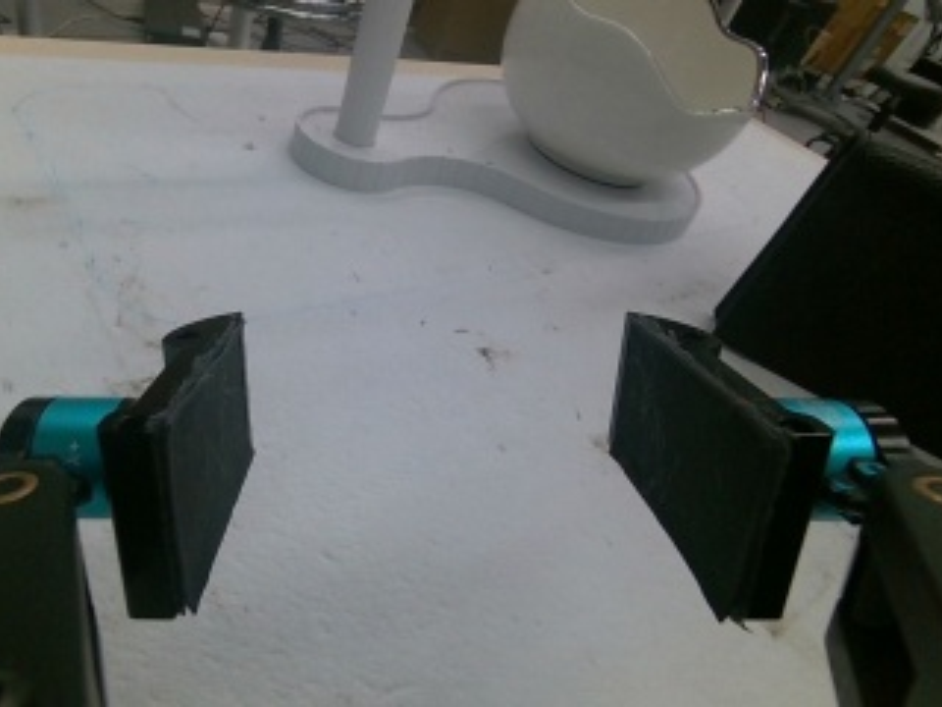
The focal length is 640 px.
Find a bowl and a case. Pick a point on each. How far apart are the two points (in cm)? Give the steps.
Bowl: pixel (637, 89), depth: about 29.1 cm
Case: pixel (884, 278), depth: about 24.1 cm
Offset across the image: about 11.8 cm
Depth offset = 29.1 - 24.1 = 5.0 cm
Distance = sqrt(offset across the image^2 + depth offset^2) = sqrt(11.8^2 + 5.0^2) = 12.8 cm
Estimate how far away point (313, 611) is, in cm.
14.9
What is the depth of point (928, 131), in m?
3.486
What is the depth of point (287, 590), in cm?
15.1
